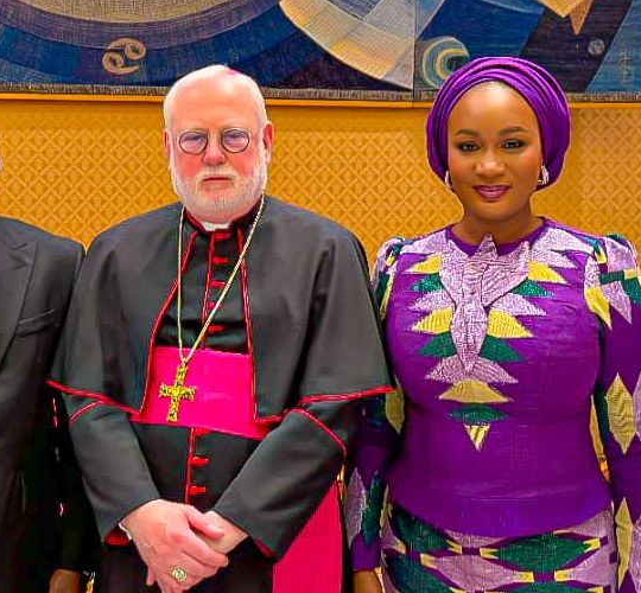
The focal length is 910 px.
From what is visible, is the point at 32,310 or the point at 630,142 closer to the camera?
the point at 32,310

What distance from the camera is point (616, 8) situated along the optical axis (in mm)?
4339

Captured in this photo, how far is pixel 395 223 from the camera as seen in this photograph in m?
4.51

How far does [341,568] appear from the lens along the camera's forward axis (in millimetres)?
1912

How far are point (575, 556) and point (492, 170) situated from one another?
76 centimetres

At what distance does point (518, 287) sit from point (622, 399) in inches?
11.8

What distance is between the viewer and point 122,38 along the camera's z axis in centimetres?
415

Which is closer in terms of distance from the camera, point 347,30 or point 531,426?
point 531,426

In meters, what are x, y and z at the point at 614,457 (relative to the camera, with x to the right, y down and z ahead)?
(0.58, 0.32, 1.87)

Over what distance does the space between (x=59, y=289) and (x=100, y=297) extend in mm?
126

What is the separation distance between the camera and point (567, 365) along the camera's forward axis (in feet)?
5.78

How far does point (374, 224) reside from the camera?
4494 millimetres

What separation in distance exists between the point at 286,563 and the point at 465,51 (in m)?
3.11

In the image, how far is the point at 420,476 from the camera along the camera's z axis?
1.87 meters

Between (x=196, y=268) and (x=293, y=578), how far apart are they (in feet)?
2.16

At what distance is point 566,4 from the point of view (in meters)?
4.31

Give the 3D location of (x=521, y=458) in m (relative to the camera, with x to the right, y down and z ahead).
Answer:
(0.38, 0.31, 1.78)

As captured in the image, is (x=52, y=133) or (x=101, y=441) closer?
(x=101, y=441)

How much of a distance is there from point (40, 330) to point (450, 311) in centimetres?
84

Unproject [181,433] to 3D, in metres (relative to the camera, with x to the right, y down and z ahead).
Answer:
(-0.28, 0.27, 1.80)

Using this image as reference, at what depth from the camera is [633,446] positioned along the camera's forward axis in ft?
6.03
